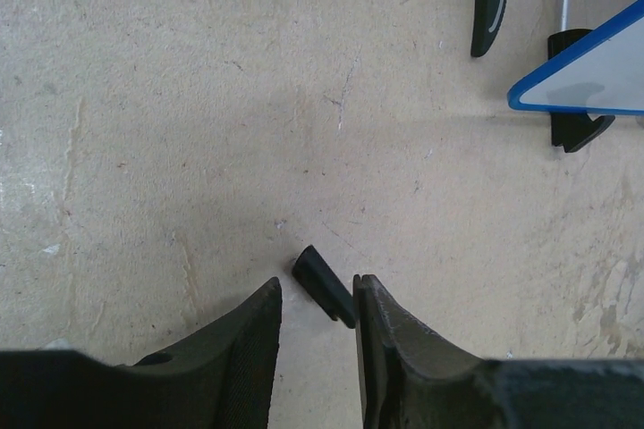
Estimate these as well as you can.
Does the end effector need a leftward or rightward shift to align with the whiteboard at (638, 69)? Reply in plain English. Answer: Horizontally, the whiteboard at (638, 69) is offset from the gripper to the right.
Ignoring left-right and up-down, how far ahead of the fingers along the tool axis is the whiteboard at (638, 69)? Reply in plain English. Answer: Along the gripper's pointing direction, the whiteboard at (638, 69) lies ahead of the fingertips by 9.9 cm.
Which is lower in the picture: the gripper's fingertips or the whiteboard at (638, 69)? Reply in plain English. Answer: In the picture, the gripper's fingertips appear lower than the whiteboard at (638, 69).
